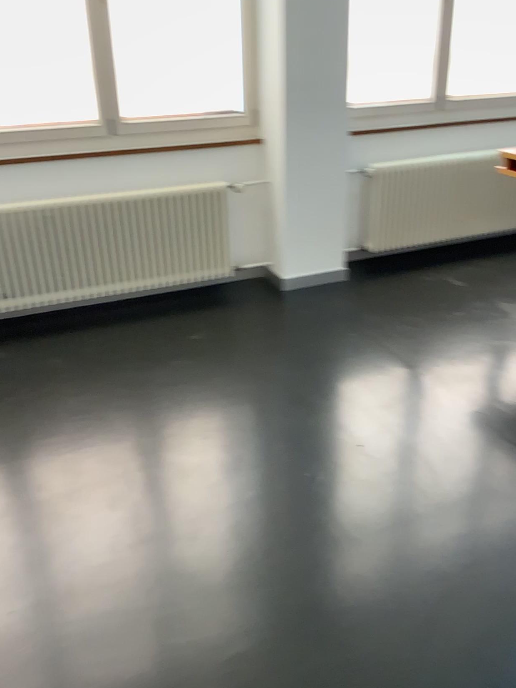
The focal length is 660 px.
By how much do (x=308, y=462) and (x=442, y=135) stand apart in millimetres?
3026

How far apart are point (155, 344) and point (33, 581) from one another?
1.70 m

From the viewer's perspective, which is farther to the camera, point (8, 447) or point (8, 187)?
point (8, 187)

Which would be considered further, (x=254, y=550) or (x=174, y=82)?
(x=174, y=82)

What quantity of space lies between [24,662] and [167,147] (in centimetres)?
297

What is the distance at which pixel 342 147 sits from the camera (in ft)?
14.0

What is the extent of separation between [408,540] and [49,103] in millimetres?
3045

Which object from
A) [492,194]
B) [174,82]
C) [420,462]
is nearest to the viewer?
[420,462]

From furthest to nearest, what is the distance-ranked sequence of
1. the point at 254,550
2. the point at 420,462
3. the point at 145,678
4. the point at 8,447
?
the point at 8,447
the point at 420,462
the point at 254,550
the point at 145,678

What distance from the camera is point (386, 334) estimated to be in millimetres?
3642

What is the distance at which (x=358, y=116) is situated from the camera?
14.4ft

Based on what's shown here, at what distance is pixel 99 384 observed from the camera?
321 cm

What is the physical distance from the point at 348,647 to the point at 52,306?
278 centimetres

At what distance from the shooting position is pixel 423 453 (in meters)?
2.63

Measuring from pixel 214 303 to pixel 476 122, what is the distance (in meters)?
2.34

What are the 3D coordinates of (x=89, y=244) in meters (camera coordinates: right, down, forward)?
(-0.98, -0.58, 3.86)

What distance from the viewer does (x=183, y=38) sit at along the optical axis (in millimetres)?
3877

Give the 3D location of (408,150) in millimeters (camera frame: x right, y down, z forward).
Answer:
(1048, -1350, 4593)

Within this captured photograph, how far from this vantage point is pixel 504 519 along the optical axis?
2.27m

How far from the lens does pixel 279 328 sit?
3749 mm

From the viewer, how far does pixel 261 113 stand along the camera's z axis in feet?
13.4

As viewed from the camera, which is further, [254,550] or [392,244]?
[392,244]

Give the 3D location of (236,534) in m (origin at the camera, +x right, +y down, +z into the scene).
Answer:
(-0.07, 0.64, 2.24)
